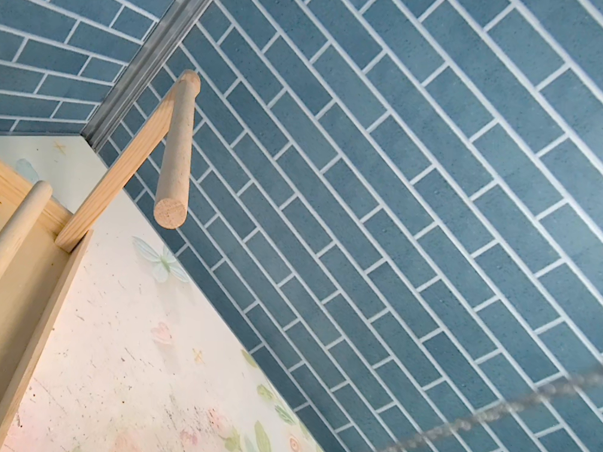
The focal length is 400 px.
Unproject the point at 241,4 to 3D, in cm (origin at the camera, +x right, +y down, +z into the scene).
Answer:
(-9.5, -30.5, 60.7)

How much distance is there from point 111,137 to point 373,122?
1.416ft

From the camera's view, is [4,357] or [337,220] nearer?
[4,357]

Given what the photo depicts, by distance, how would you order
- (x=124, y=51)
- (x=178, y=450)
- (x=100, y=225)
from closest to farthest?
1. (x=178, y=450)
2. (x=100, y=225)
3. (x=124, y=51)

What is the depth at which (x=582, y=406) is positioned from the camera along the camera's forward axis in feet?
2.16

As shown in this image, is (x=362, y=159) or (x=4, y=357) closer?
(x=4, y=357)

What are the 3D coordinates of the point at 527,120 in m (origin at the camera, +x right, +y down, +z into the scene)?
(0.258, -0.117, 0.591)

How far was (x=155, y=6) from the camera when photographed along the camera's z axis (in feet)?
1.83

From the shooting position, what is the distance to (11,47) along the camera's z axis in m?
0.40

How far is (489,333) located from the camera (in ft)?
2.15

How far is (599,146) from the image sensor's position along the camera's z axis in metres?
0.59

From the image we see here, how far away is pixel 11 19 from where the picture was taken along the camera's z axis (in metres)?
0.38

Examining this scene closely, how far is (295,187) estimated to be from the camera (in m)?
0.65

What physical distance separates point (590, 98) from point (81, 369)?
63.9 cm

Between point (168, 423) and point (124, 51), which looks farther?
point (124, 51)

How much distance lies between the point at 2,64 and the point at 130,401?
0.40m

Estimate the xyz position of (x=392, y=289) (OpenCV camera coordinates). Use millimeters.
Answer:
(124, 92, 662)

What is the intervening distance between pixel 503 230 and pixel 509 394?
0.23m

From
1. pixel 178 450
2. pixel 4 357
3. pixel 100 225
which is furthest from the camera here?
pixel 100 225

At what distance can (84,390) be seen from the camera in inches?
13.90

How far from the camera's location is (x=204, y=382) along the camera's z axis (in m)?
0.52

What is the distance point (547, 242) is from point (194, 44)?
1.812 feet

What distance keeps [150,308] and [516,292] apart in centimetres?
49.4
